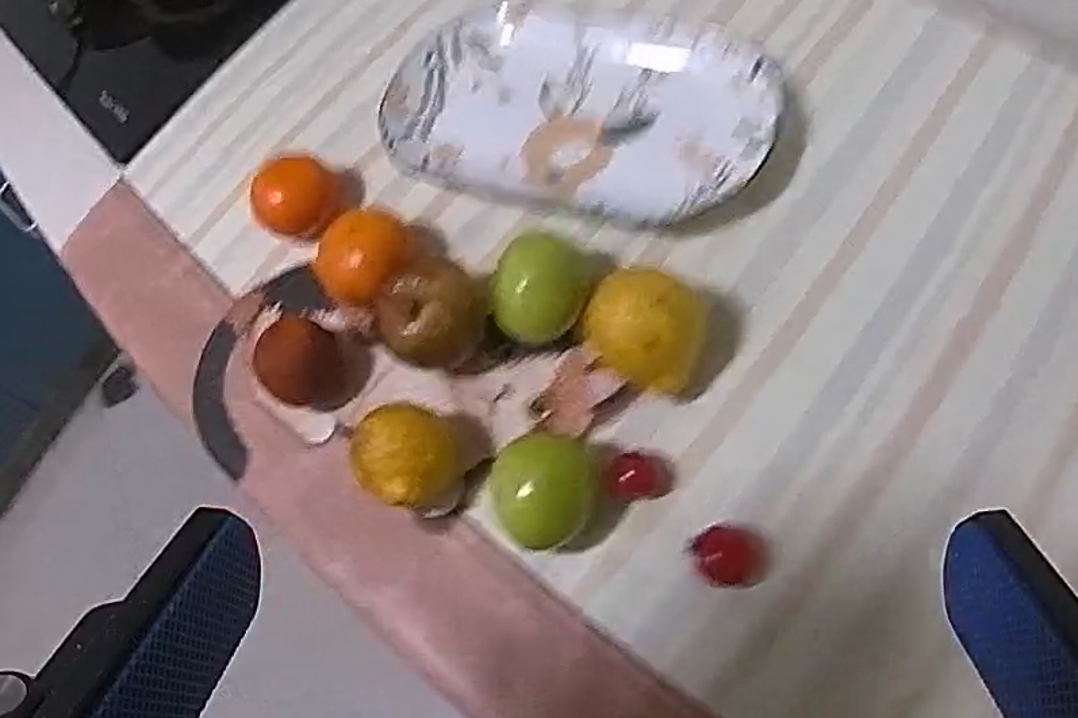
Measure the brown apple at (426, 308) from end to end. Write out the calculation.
True size ≈ 6.1 cm
Edges: (394, 276), (471, 353)
Apparent size = √((471 - 394)² + (353 - 276)²) = 109 px
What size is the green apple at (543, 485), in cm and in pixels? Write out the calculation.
True size ≈ 5.8 cm
Edges: (526, 434), (562, 543)
Apparent size = √((562 - 526)² + (543 - 434)²) = 115 px
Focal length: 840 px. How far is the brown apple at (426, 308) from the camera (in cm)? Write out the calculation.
Distance from the camera = focal length × true size / apparent size = 840 × 6.1 / 109 = 47.0 cm
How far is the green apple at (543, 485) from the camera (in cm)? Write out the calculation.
Distance from the camera = focal length × true size / apparent size = 840 × 5.8 / 115 = 42.4 cm
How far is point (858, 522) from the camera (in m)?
0.400
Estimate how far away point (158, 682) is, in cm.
8.2
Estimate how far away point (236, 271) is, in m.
0.571
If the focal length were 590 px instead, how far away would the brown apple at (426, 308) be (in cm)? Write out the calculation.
Distance from the camera = focal length × true size / apparent size = 590 × 6.1 / 109 = 33.0 cm
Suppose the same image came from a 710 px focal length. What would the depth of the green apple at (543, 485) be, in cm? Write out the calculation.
Distance from the camera = focal length × true size / apparent size = 710 × 5.8 / 115 = 35.8 cm
